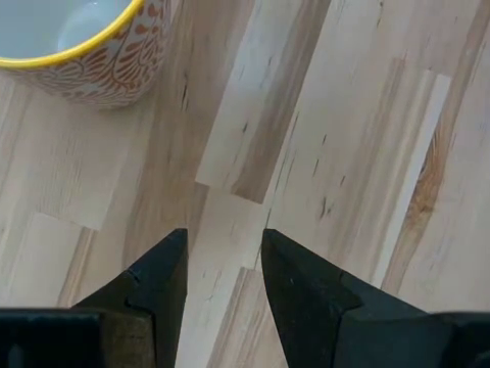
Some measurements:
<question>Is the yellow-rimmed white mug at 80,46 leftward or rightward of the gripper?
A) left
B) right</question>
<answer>A) left</answer>
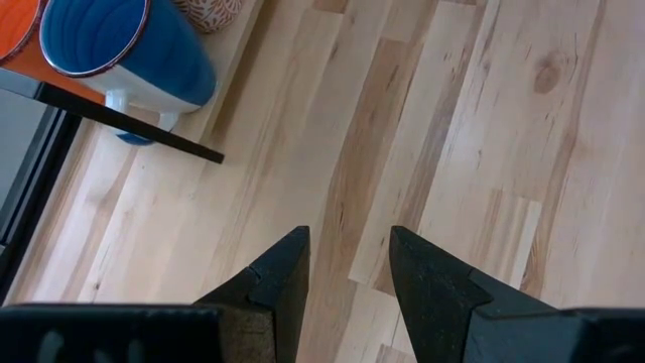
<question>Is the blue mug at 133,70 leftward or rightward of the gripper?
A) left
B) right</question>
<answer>A) left</answer>
